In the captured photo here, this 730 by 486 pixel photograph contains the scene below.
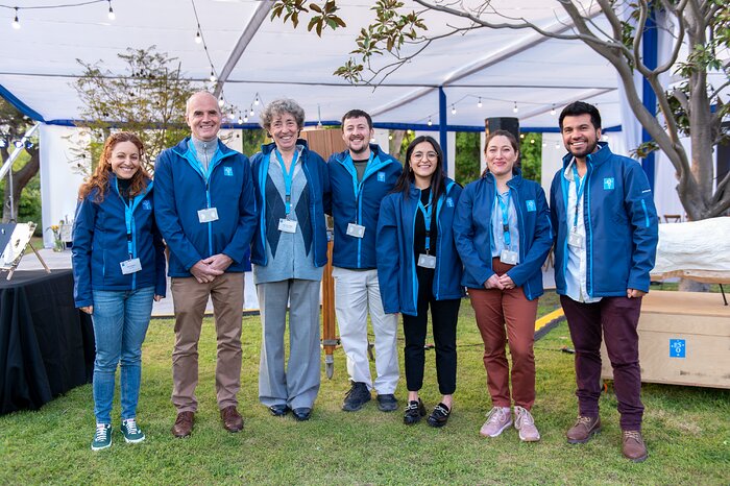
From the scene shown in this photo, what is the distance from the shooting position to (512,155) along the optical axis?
9.91 feet

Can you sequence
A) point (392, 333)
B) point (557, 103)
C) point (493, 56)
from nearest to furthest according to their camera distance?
1. point (392, 333)
2. point (493, 56)
3. point (557, 103)

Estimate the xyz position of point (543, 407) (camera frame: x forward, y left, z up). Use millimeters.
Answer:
(3441, -1040, -956)

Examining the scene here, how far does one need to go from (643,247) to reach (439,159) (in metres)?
1.12

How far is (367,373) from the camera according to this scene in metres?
3.60

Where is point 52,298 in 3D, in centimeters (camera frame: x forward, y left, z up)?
(359, 189, -34)

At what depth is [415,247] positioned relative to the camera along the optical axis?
10.4 ft

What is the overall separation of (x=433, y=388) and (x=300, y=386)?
93cm

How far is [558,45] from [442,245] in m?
5.41

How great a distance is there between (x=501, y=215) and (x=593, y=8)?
13.8ft

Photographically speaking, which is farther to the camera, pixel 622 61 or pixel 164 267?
pixel 622 61

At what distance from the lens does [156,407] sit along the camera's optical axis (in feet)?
11.5

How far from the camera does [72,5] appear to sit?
6.04 metres

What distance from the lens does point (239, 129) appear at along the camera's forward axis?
13211 millimetres

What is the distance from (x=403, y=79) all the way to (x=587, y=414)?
24.3ft

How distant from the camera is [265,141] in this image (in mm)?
17828

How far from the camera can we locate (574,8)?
387cm

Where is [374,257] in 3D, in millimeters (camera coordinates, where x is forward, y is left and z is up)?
(3359, -56, -80)

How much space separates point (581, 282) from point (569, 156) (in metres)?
0.64

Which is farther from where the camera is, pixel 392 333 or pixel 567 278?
pixel 392 333

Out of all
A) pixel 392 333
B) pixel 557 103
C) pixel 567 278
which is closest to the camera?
pixel 567 278

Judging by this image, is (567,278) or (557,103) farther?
(557,103)

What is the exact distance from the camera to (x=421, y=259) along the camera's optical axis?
3.14m
